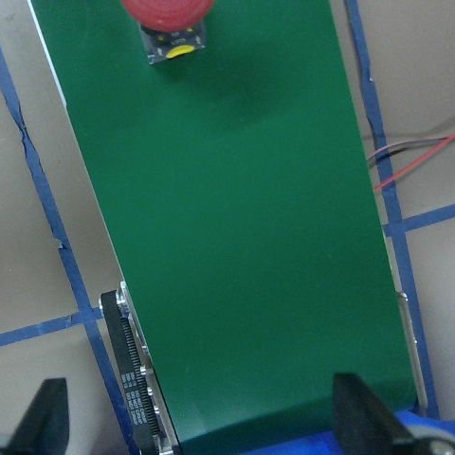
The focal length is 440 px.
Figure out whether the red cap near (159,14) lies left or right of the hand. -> left
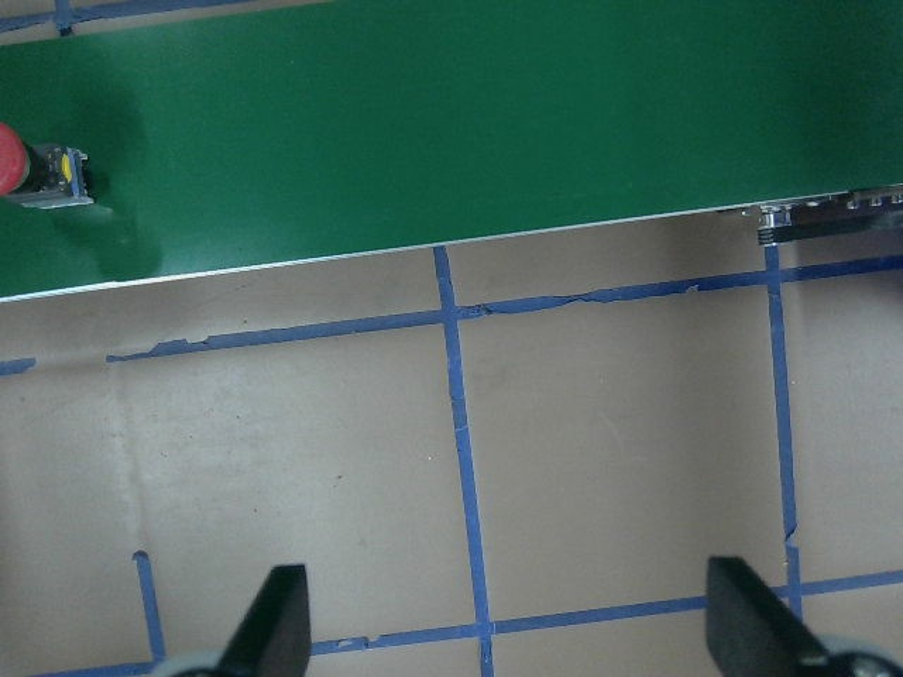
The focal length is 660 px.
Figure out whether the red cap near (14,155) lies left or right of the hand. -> left
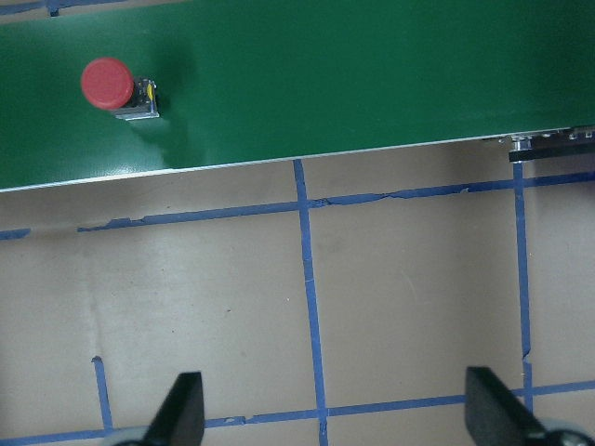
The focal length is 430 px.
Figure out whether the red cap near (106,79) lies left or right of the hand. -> left
